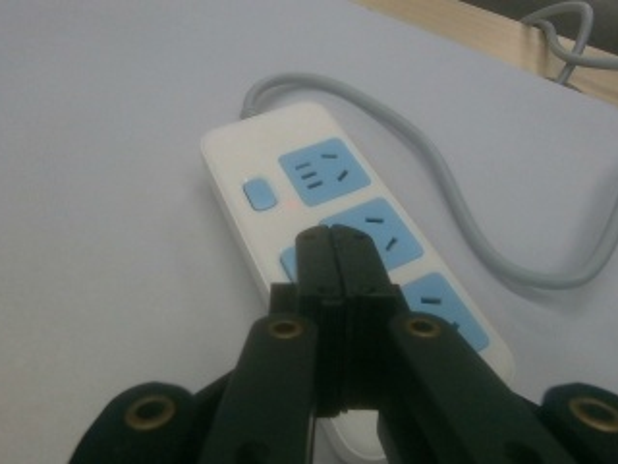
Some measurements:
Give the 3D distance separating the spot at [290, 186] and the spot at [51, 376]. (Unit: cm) Straight line: 13.0 centimeters.
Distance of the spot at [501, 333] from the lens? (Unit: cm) Estimated at 18.9 centimeters.
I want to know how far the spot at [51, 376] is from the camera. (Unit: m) Somewhere near 0.171 meters.
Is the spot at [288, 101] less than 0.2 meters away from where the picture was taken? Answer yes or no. No.
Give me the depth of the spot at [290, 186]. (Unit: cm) 19.3 centimeters, roughly.
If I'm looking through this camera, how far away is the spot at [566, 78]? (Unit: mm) Close to 319 millimeters.
